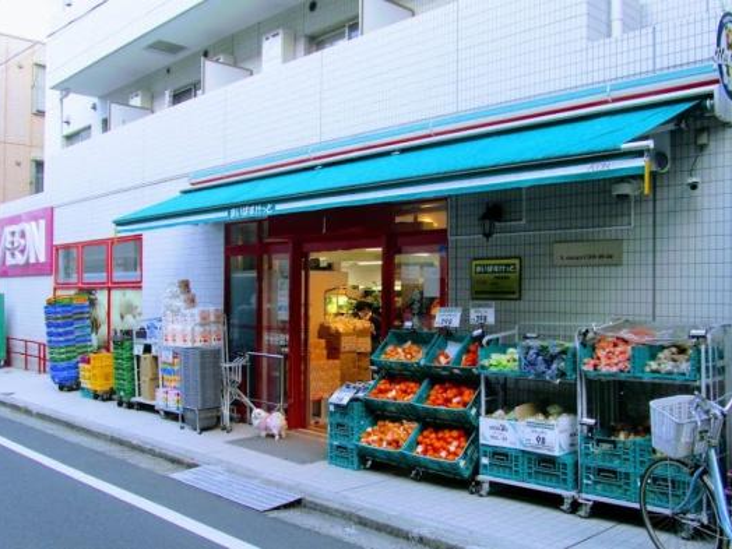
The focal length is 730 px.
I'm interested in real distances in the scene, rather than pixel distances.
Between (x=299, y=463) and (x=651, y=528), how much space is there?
13.6 feet

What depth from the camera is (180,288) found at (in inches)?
451

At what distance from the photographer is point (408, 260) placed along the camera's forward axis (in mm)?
8976

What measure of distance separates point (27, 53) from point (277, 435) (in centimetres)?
2113

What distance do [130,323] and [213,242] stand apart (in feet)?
11.9

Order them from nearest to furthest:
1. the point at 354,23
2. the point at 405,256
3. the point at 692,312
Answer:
the point at 692,312
the point at 405,256
the point at 354,23

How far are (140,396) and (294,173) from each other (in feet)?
16.2

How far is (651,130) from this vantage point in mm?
6021

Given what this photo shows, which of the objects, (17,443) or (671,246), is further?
(17,443)

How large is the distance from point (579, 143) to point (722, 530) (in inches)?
121

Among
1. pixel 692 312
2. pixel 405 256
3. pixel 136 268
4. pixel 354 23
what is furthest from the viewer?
pixel 136 268

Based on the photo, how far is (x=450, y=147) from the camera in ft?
26.0

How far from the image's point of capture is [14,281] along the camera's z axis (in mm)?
19580

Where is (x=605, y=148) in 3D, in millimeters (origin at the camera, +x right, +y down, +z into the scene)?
(1838, -965, 5614)

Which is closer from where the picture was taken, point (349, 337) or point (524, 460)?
point (524, 460)

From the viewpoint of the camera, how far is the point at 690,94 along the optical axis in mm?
6214

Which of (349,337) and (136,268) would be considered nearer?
(349,337)

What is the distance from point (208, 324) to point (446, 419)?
4.64 metres

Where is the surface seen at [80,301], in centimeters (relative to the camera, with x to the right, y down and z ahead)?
(-594, 55, 1494)

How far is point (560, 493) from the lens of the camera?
640cm

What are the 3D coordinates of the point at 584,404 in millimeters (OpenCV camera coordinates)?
(1912, 1137, 6398)

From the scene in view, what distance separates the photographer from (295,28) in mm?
12124

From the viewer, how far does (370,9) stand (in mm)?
9864
